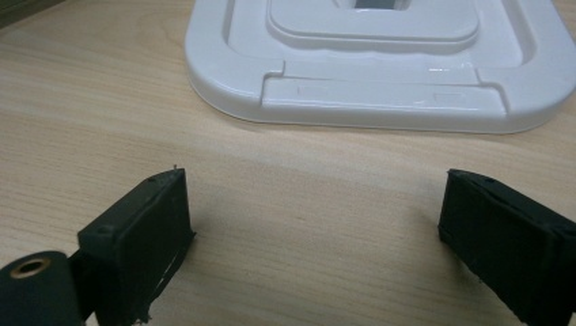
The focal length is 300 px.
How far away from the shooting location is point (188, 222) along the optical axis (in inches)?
3.34

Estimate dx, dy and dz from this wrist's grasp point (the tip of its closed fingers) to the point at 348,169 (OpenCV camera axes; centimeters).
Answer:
(1.4, -0.4, -0.1)

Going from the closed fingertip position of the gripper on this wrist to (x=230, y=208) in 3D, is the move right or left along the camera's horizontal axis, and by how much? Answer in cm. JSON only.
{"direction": "left", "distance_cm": 2.9}

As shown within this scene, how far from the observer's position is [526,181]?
0.11m

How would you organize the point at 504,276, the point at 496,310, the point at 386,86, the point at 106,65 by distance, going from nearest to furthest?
1. the point at 504,276
2. the point at 496,310
3. the point at 386,86
4. the point at 106,65

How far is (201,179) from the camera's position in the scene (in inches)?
4.31

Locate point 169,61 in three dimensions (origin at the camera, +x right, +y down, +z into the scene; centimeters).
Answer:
(-5.6, -4.8, 13.9)

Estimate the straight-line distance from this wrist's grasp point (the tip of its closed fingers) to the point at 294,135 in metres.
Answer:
0.02

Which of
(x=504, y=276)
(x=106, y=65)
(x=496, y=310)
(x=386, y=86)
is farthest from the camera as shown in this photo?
(x=106, y=65)

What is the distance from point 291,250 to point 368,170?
4.1 cm

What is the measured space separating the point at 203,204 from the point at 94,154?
50 millimetres

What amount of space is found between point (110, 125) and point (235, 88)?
0.182 feet

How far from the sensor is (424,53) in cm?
13.1

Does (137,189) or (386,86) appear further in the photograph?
(386,86)

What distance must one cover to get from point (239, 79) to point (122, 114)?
0.174 feet

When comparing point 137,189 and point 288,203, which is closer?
point 137,189

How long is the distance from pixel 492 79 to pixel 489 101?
0.01m

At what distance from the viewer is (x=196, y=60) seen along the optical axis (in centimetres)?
12.1

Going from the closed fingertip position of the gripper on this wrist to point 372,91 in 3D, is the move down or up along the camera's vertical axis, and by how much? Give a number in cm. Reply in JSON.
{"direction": "up", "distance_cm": 3.4}

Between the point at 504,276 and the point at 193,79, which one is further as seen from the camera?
the point at 193,79

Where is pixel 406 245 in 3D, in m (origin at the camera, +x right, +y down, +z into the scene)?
(0.039, 0.027, 0.097)

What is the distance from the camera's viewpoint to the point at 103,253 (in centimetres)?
5.6

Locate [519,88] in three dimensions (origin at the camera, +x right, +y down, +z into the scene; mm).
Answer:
(89, -28, 113)

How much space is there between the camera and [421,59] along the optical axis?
13.0 cm

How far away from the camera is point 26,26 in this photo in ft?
0.50

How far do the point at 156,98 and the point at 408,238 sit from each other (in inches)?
4.53

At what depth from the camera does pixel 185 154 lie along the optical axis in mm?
115
